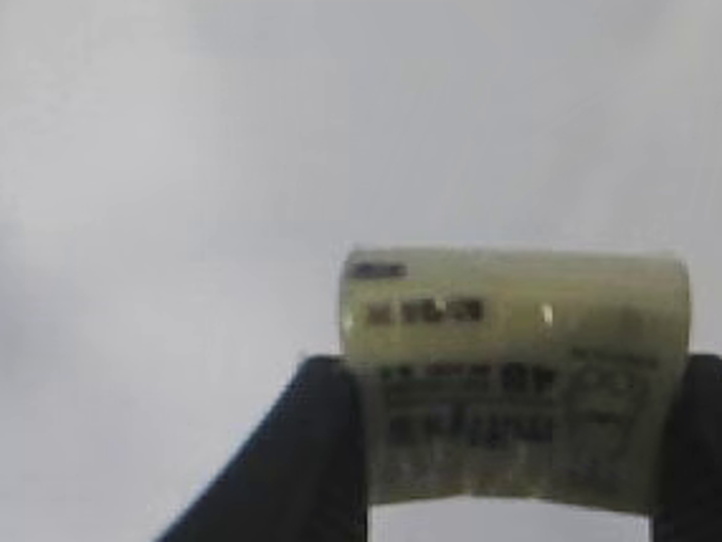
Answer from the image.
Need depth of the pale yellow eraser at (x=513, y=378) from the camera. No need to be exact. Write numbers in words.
eleven centimetres
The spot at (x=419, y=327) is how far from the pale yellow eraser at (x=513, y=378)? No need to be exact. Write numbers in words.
one centimetre
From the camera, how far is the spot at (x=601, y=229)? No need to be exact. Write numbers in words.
twenty centimetres
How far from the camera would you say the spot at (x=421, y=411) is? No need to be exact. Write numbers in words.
twelve centimetres
